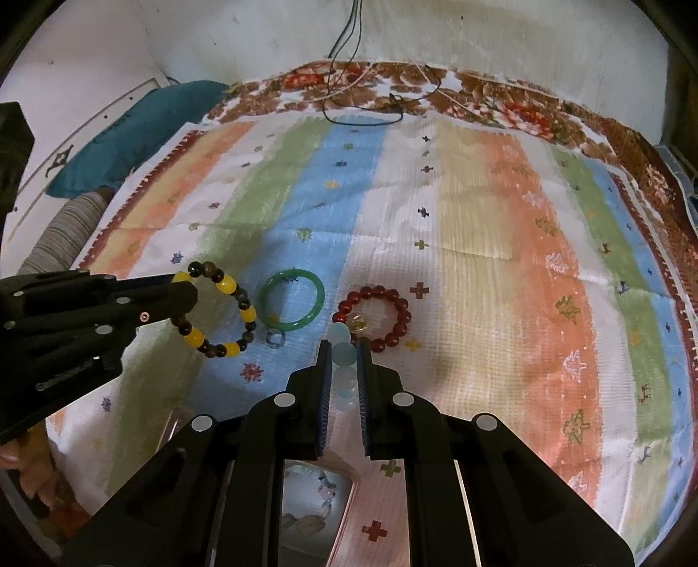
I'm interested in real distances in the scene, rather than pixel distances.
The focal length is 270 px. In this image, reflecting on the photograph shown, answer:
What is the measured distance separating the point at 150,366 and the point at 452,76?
36.69 inches

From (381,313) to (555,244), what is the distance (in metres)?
0.270

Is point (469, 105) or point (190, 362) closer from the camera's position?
point (190, 362)

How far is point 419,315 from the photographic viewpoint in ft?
0.829

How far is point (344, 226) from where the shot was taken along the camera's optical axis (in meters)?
0.329

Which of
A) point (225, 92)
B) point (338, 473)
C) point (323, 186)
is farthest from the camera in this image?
point (225, 92)

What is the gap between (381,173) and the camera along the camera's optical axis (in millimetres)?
392

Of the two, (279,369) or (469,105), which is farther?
(469,105)

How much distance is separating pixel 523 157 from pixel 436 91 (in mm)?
324

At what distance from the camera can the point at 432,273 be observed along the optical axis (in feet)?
0.908

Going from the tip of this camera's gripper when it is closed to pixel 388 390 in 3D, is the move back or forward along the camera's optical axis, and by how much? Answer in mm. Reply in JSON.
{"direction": "back", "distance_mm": 42}

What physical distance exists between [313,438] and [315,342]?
0.184 m

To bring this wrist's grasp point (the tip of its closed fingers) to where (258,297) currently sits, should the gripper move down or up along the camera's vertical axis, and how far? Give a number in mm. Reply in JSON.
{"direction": "up", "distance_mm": 23}

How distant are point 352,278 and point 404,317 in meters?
0.070

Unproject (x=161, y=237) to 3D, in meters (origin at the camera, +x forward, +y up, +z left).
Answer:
(0.361, 0.079, 0.309)

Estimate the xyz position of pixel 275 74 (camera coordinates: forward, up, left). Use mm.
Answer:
(713, 748, 258)

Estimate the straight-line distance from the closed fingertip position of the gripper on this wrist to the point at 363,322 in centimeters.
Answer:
12.6

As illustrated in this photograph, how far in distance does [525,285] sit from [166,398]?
41.0 centimetres

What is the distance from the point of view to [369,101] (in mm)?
582

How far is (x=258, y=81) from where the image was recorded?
0.720 meters

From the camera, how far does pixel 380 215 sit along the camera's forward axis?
333 mm

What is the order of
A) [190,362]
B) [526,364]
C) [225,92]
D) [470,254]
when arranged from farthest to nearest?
[225,92], [470,254], [190,362], [526,364]

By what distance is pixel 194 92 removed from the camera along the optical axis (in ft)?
2.069

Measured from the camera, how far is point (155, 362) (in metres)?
0.237

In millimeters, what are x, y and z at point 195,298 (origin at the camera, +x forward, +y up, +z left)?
(135, -8, 86)

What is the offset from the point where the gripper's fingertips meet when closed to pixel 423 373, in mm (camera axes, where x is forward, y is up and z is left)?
(91, -41, -65)

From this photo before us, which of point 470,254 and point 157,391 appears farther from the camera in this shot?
point 470,254
